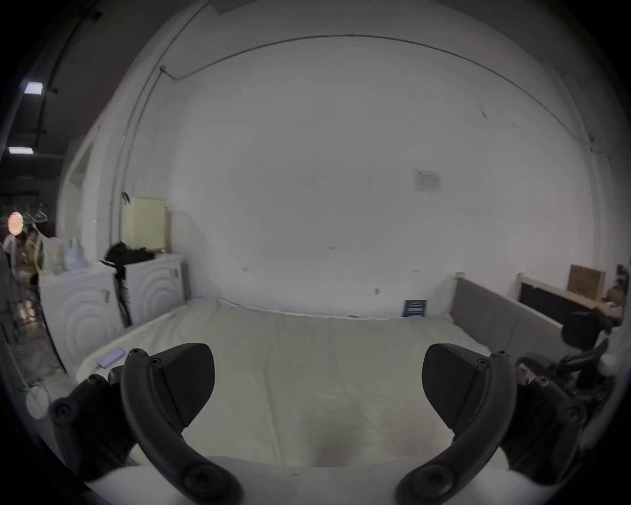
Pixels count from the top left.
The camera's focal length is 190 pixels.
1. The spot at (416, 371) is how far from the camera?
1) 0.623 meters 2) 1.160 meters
1)
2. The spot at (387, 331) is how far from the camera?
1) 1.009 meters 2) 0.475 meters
1)
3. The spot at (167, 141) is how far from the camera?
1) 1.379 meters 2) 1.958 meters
1)
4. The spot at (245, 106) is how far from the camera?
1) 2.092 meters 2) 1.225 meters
2)
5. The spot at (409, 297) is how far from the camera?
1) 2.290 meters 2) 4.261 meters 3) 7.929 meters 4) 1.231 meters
4)
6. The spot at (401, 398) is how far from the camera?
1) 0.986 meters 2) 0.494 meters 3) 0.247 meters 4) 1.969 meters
2)
